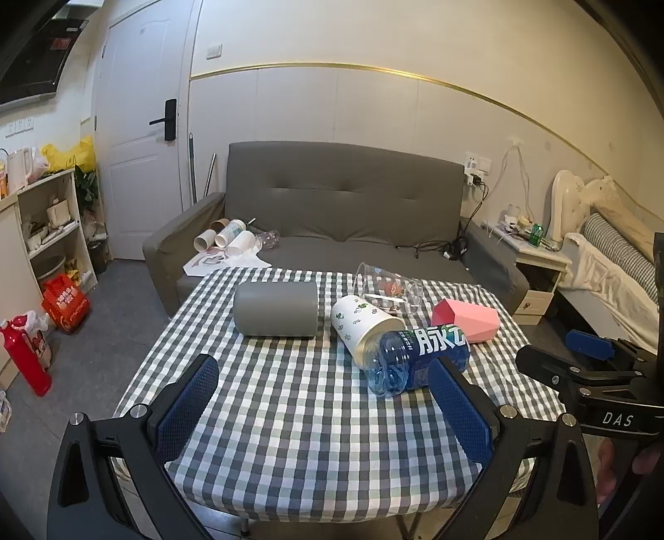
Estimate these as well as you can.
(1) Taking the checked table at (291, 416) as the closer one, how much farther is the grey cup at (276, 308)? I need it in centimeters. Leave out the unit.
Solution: 6
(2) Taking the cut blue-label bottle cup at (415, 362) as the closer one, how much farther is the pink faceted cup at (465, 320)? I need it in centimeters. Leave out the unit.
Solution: 7
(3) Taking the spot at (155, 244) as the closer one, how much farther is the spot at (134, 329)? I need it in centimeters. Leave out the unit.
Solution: 24
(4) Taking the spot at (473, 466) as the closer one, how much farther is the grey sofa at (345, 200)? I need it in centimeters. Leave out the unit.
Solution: 95
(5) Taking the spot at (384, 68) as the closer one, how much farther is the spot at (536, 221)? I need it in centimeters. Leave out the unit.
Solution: 28
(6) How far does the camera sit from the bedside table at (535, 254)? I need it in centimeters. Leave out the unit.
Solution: 90
